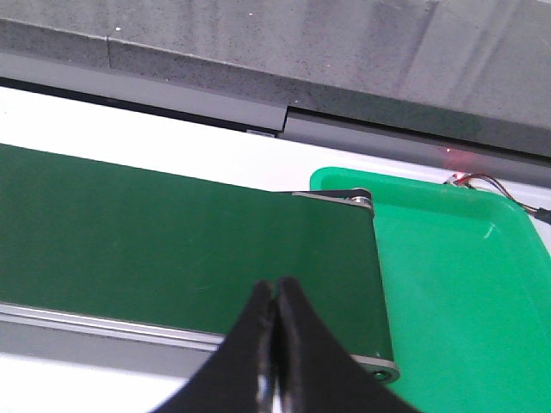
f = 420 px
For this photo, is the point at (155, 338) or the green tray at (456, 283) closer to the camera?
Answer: The point at (155, 338).
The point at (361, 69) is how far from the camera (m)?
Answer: Roughly 0.552 m.
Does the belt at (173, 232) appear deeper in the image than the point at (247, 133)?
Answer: Nope.
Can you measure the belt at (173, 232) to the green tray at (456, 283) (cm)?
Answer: Roughly 29.3 cm.
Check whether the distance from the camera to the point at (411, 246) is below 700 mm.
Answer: Yep.
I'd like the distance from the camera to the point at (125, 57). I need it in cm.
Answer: Roughly 49.9 cm.
